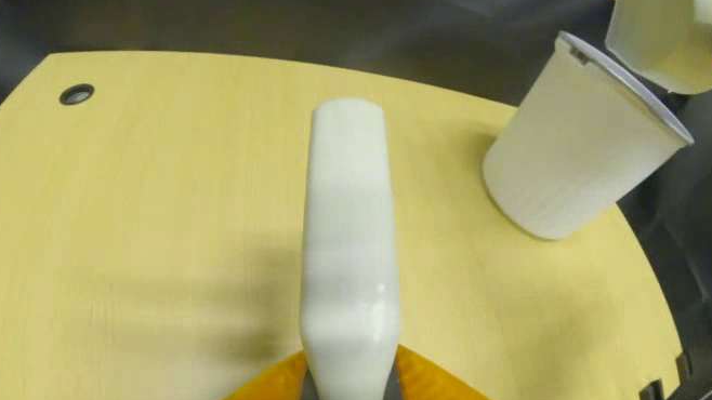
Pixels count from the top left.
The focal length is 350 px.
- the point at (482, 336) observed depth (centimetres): 29
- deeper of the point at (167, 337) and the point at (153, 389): point at (167, 337)
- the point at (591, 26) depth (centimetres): 48
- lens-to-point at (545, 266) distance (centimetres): 38
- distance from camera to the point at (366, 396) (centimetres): 10
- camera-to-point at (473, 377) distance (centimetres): 26
